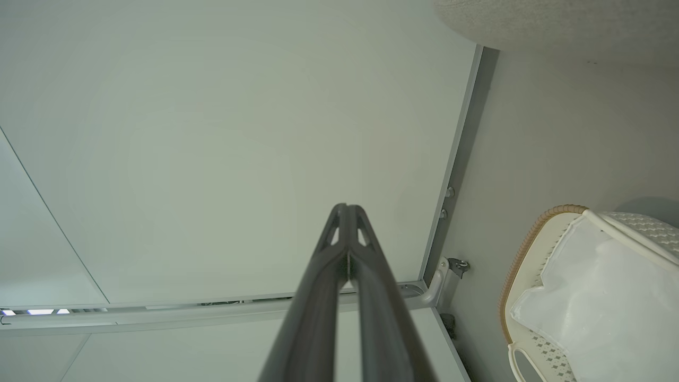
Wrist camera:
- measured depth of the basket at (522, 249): 42.0cm
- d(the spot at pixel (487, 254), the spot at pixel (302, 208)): 54.7cm
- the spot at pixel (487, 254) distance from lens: 72.2cm
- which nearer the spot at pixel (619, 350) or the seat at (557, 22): the seat at (557, 22)
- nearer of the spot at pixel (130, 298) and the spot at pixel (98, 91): the spot at pixel (98, 91)
